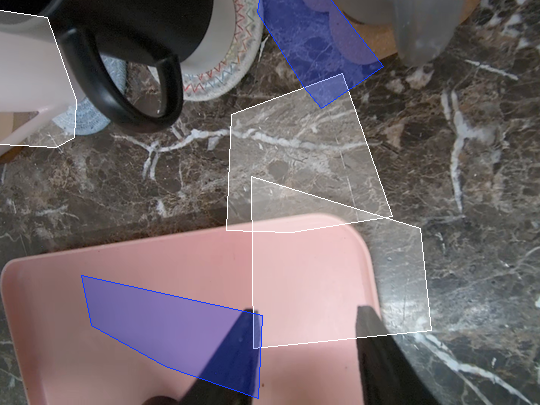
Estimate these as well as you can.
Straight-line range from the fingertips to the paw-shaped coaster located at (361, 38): 15.3 centimeters.
